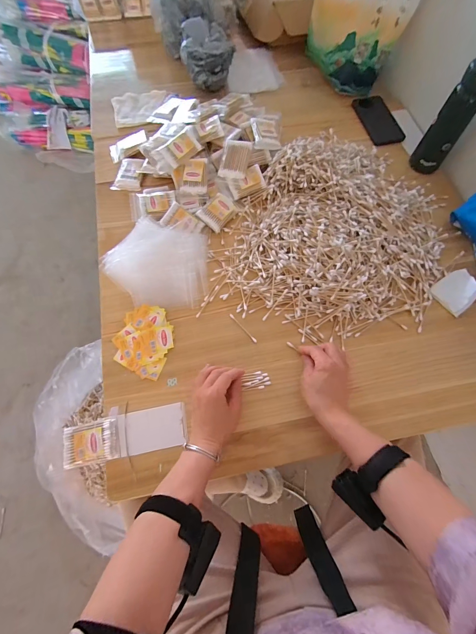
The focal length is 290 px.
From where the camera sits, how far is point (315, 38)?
0.702 meters

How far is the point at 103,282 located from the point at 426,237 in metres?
0.602

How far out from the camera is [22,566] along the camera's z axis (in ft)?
2.850

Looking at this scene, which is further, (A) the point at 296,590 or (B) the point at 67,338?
(B) the point at 67,338

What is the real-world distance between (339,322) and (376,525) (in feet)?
0.948

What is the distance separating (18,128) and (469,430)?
2.089 m

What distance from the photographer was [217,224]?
1.886 ft

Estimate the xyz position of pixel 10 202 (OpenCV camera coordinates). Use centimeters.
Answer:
(-112.3, -56.3, 143.3)

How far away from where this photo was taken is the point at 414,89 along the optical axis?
2.199ft

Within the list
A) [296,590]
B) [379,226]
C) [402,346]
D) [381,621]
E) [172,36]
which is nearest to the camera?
[381,621]

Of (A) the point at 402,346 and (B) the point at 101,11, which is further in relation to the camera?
(B) the point at 101,11

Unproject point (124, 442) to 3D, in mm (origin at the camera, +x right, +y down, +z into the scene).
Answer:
(-175, 193, 445)

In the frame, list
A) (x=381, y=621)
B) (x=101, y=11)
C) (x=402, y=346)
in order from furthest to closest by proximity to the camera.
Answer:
(x=101, y=11)
(x=402, y=346)
(x=381, y=621)

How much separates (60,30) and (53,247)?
88.8cm

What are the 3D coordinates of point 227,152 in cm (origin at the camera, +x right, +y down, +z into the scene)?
(-2.2, -33.1, 58.7)

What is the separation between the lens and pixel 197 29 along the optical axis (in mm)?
675

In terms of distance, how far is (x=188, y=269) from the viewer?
526 millimetres

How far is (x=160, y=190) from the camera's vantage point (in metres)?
0.612

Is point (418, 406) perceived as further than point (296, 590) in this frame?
Yes

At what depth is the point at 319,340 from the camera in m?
0.498

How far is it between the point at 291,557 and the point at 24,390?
1013 millimetres

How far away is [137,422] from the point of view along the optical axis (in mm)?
456

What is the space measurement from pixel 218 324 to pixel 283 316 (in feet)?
0.382
